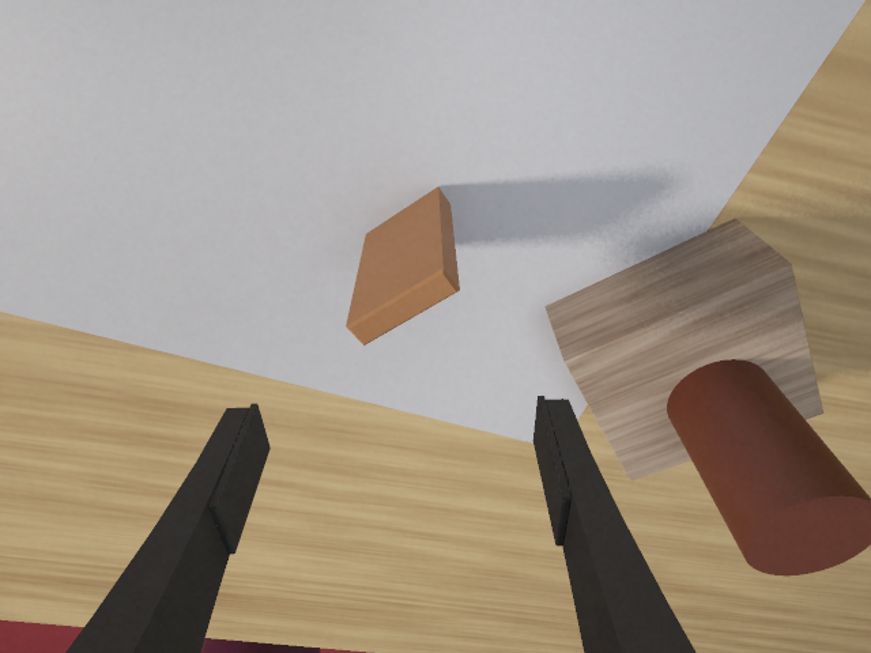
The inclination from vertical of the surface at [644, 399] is 90°.
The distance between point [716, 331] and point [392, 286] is 4 inches.
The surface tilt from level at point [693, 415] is 90°.
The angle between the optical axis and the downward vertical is 34°.
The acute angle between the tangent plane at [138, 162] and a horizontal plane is 0°.
